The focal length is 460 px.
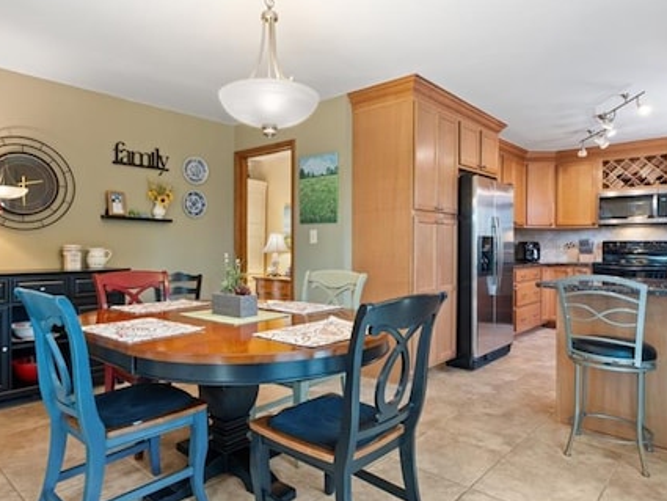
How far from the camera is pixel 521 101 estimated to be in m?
4.11

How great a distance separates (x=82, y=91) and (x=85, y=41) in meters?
0.98

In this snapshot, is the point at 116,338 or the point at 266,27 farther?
the point at 266,27

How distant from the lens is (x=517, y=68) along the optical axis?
336cm

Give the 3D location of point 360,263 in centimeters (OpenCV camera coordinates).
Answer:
(23, 11, 397)

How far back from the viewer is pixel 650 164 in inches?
224

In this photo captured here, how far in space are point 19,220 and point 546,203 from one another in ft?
19.9

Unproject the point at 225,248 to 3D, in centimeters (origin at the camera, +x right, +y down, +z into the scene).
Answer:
(-115, -2, 487)

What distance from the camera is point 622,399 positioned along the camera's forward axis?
2.75m

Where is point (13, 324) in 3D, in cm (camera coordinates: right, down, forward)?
(-220, 51, 317)

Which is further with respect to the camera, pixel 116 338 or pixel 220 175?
pixel 220 175

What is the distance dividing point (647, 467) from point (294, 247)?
9.97 ft

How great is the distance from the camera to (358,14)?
262cm

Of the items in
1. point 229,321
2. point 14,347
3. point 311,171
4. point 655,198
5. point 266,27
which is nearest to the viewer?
point 229,321

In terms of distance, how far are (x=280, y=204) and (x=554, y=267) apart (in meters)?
3.90

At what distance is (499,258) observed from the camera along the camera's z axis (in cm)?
444

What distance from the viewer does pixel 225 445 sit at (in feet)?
7.45

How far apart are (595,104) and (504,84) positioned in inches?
44.4

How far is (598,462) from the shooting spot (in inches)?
95.0

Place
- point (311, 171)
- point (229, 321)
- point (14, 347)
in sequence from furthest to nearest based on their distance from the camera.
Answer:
point (311, 171) > point (14, 347) > point (229, 321)

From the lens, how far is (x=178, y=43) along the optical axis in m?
2.98

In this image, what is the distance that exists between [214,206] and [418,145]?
7.43 ft

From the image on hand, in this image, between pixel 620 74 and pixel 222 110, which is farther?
pixel 222 110
